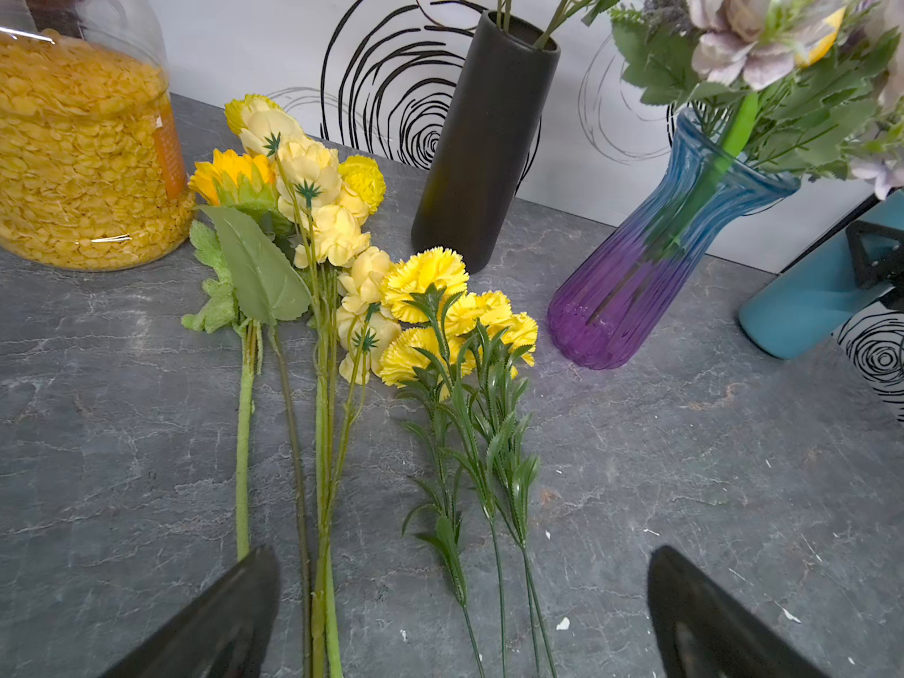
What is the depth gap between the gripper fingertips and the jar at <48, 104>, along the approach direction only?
Around 192 mm to go.
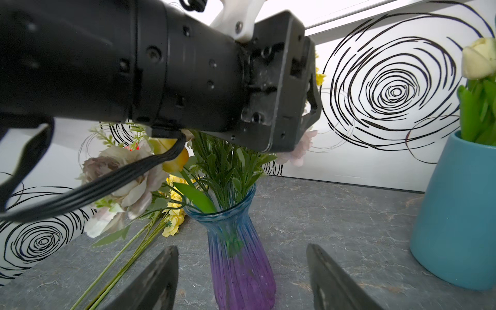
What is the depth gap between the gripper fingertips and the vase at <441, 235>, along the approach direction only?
Around 123 mm to go.
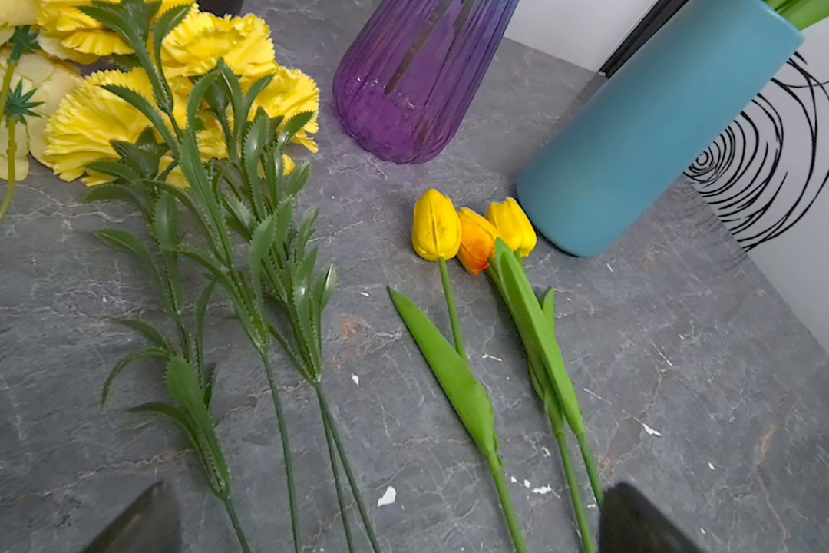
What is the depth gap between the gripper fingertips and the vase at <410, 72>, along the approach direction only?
Around 302 mm to go.
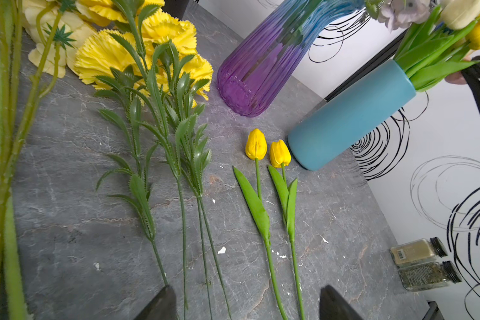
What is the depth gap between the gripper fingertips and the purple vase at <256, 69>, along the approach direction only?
Around 297 mm to go.
